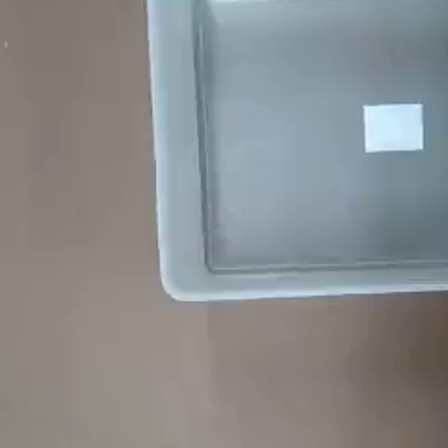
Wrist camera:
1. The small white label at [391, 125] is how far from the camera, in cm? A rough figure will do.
56
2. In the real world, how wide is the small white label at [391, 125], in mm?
45
